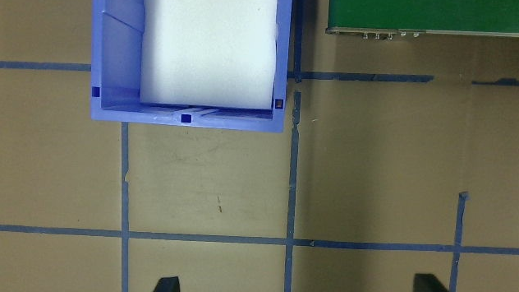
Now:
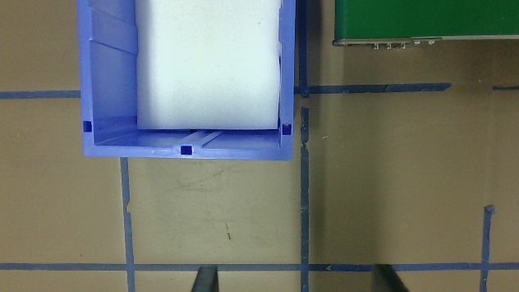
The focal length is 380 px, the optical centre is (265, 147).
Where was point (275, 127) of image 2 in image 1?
[269, 106]
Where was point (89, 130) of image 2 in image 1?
[97, 95]
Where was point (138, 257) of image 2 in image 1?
[133, 225]
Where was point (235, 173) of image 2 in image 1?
[229, 149]
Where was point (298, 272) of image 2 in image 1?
[283, 246]
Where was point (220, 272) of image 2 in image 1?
[209, 243]
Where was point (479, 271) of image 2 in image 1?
[451, 253]
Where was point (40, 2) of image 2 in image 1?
out of view
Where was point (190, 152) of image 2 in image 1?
[189, 120]
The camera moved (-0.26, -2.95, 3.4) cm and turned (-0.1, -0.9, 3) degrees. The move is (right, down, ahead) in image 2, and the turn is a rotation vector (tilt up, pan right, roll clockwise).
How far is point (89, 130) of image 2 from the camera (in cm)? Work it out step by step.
Match in image 1: (97, 95)
Lens distortion: small
With the camera's turn undone = (97, 95) rotated by (0.1, 0.9, -3) degrees = (102, 103)
Disparity in y = 103 - 130 = -27 px
Pixels from centre = 103 - 147 = -44 px
Depth = (focal length × move down - pixels from centre × move ahead) / disparity = (380 × (-2.95) - (-44) × 3.4) / (-27) = (-1121 - (-149.6)) / (-27) = -971.4 / (-27) = 36.0 cm
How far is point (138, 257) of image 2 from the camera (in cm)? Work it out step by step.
Match in image 1: (133, 225)
Lens distortion: small
With the camera's turn undone = (133, 225) rotated by (0.1, 0.9, -3) degrees = (144, 231)
Disparity in y = 231 - 257 = -26 px
Pixels from centre = 231 - 147 = 84 px
Depth = (focal length × move down - pixels from centre × move ahead) / disparity = (380 × (-2.95) - 84 × 3.4) / (-26) = (-1121 - 285.6) / (-26) = -1406.6 / (-26) = 54.1 cm
